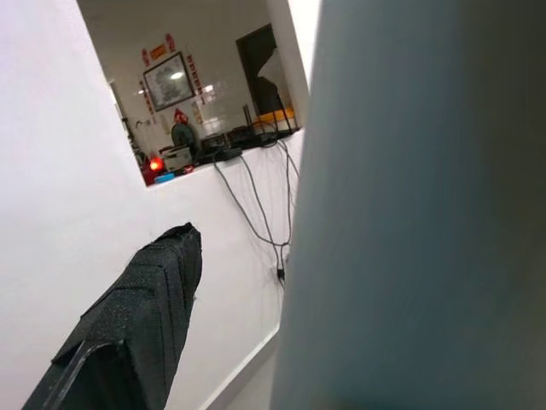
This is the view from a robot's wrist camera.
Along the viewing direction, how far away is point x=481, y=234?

Approximately 3.6 cm.

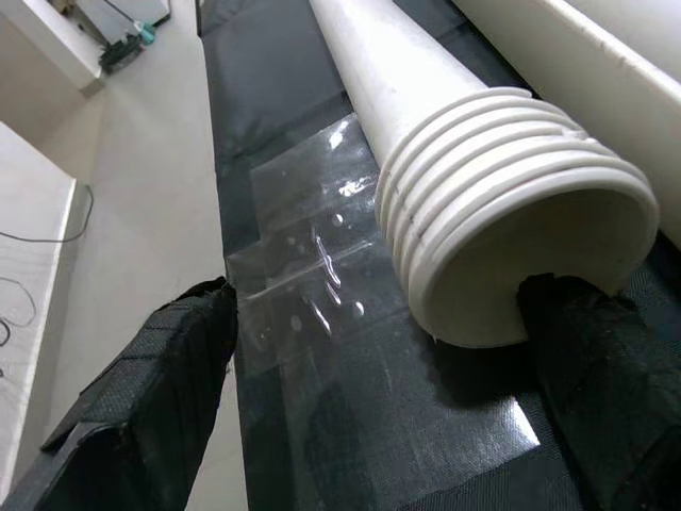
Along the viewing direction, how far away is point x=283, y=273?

Approximately 16.7 cm.

